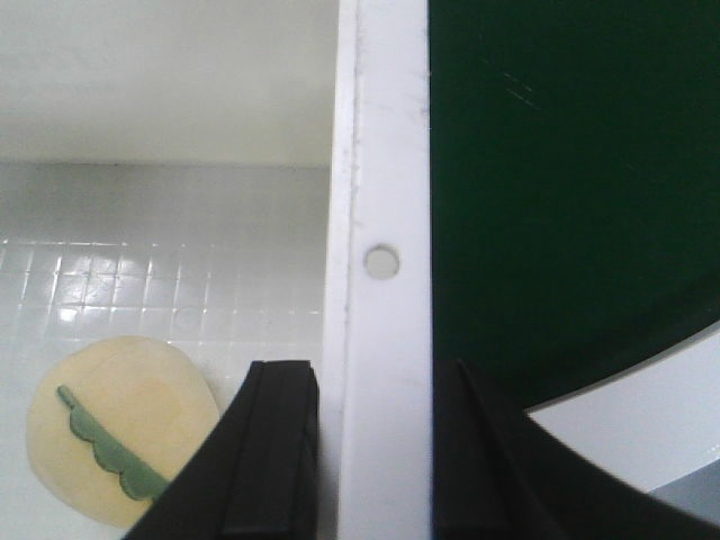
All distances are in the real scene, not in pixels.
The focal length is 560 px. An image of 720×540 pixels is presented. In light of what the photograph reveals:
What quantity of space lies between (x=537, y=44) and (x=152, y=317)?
0.37 m

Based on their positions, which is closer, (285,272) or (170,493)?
(170,493)

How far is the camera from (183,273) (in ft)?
1.08

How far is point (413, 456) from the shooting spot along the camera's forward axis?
8.3 centimetres

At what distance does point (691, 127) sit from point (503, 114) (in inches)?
5.64

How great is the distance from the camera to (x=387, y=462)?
8.3 centimetres

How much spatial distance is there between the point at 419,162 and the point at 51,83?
0.825 ft

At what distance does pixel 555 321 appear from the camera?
383mm

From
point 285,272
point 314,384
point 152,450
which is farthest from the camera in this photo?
point 285,272

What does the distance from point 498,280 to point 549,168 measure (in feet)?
0.33

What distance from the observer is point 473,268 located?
0.40 meters

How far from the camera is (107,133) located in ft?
1.04

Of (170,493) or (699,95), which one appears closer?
(170,493)

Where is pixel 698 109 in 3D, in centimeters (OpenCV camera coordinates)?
(26.6, -11.2, 44.2)

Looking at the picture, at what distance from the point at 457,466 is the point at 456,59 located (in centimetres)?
43.7

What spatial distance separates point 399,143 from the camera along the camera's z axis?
107 millimetres

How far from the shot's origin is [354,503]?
81mm

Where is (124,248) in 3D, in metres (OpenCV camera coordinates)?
(-0.142, -0.002, 0.338)

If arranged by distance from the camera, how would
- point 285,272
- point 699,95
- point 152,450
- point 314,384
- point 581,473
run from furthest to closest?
point 699,95
point 285,272
point 152,450
point 314,384
point 581,473

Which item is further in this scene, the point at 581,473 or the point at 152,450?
the point at 152,450

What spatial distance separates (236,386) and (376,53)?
23.7 centimetres

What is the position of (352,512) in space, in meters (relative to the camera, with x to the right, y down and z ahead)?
(-0.001, 0.037, 0.080)

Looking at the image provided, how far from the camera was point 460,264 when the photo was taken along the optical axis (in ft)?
1.30
